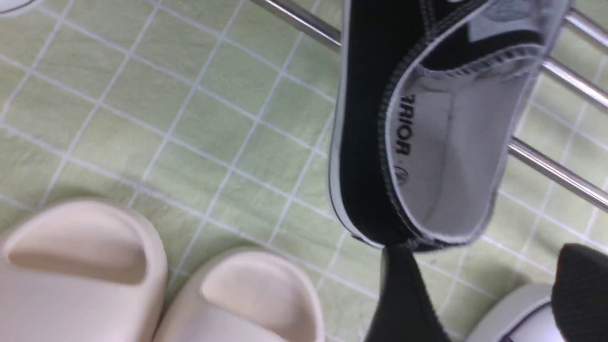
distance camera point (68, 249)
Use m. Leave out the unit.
0.264
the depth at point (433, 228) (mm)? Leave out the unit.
167
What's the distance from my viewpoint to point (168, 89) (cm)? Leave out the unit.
30.1
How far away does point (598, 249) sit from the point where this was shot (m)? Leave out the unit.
0.371
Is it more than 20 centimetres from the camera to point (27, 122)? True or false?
True
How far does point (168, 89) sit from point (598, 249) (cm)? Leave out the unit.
37.6
